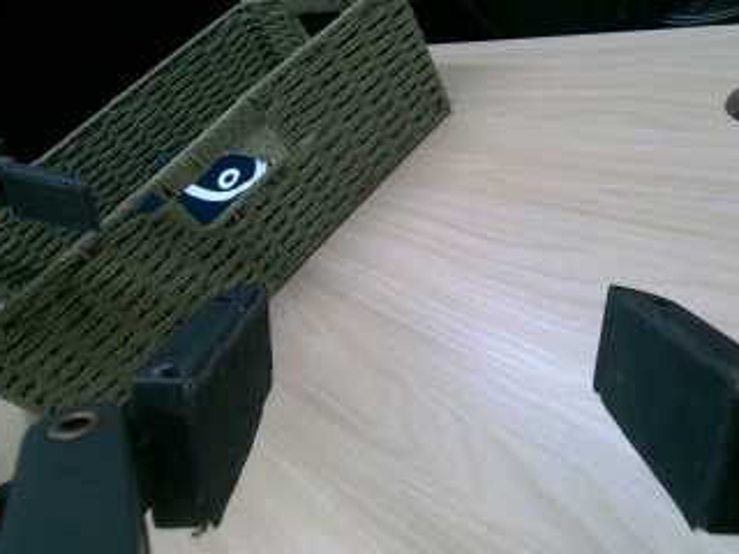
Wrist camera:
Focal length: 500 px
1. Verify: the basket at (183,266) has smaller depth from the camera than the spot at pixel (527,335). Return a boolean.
false
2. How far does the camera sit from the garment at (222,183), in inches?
About 16.9 in from the camera.
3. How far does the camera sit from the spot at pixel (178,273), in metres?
Roughly 0.331 m from the viewpoint.
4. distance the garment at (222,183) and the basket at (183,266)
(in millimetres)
Straight line: 120 mm.
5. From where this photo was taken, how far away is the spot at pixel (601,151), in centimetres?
Around 32.3 cm.
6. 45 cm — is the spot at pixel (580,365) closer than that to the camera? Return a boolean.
true
